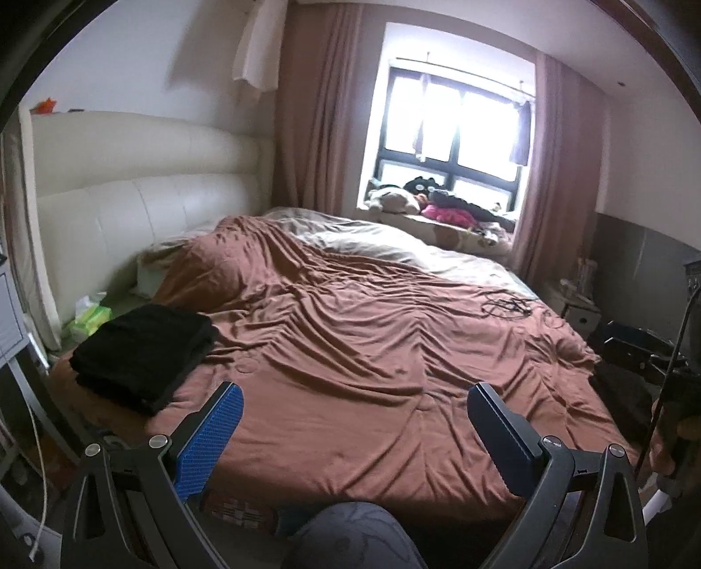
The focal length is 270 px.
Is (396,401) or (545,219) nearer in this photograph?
(396,401)

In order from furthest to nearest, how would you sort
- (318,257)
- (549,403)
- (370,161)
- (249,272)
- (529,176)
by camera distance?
1. (370,161)
2. (529,176)
3. (318,257)
4. (249,272)
5. (549,403)

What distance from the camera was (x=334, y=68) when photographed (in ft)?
4.466

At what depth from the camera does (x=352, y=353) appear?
24.89 inches

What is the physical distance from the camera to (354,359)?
0.620m

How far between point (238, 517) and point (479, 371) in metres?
0.670

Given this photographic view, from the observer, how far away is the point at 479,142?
2.141m

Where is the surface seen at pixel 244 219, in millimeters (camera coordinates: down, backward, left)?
(-289, -1098, 463)

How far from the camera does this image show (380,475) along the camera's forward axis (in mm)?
328

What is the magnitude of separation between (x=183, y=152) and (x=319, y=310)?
91.3 centimetres

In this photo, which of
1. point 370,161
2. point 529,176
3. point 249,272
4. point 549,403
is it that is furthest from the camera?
point 370,161

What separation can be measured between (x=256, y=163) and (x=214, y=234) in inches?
36.74

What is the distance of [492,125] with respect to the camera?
2.022 metres

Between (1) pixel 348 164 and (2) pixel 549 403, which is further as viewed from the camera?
(1) pixel 348 164

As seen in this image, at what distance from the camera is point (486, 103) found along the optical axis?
1.930m

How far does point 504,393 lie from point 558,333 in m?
0.485

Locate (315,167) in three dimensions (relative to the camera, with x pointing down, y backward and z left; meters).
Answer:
(-0.778, -1.658, 0.232)

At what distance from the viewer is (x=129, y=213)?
0.647 m

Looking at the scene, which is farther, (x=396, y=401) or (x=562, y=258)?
(x=562, y=258)

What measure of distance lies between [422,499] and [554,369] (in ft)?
2.168

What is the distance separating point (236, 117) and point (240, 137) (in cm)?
14.1

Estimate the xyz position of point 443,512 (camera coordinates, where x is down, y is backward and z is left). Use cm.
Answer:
(34.0, -27.9, -14.1)

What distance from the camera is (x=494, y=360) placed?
687mm
